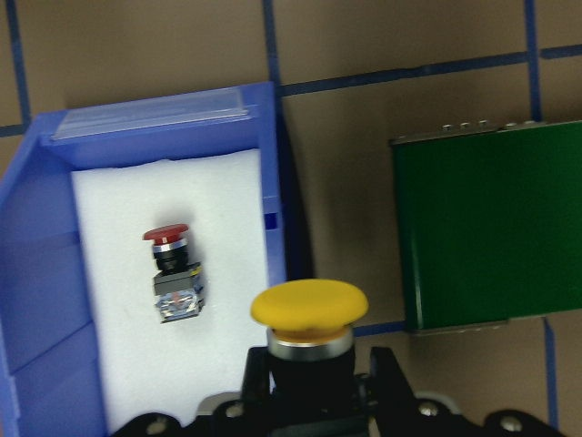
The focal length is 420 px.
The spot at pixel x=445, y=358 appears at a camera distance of 41.8 centimeters.
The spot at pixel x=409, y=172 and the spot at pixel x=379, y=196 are 7.2 centimeters apart.
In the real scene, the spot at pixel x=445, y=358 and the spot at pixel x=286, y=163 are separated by 24.7 centimeters, point to point.
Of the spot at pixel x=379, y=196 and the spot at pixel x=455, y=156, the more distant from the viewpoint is the spot at pixel x=379, y=196.
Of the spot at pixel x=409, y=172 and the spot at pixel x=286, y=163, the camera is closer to the spot at pixel x=409, y=172.
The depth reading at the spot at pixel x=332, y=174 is 40.3 centimeters.
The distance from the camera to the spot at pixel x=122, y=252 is 38.1 centimeters.
